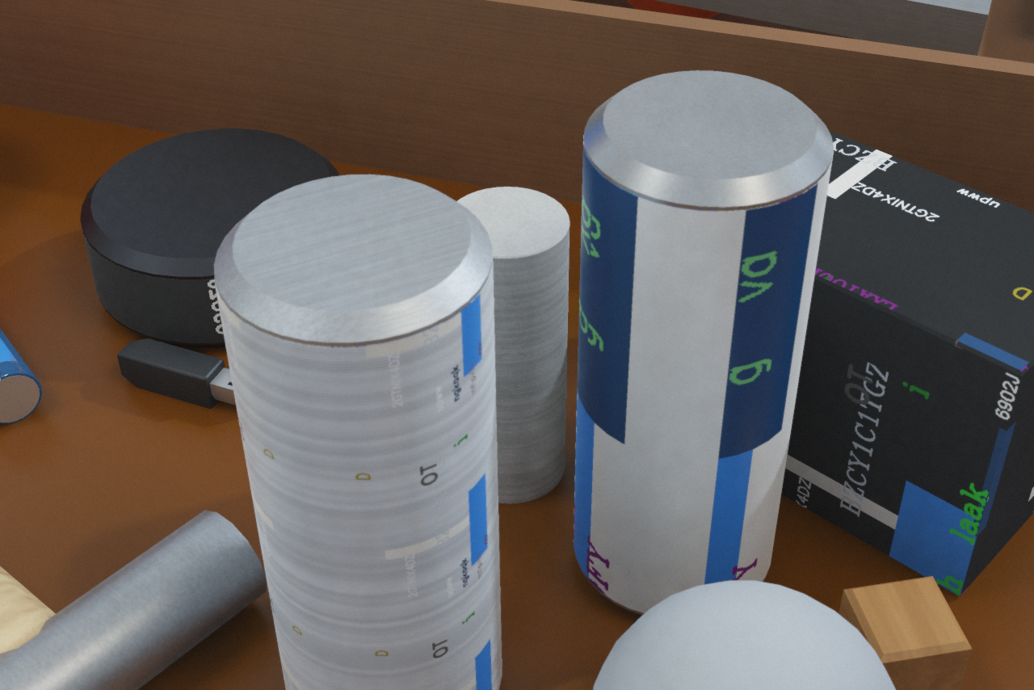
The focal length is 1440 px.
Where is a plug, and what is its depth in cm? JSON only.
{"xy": [176, 372], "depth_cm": 43.1}
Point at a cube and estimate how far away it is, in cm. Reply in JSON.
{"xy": [910, 633], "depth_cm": 33.8}
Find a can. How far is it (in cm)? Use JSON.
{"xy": [182, 224], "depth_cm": 45.1}
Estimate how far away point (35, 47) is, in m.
0.557
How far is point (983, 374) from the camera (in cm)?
33.5
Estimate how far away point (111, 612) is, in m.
0.341
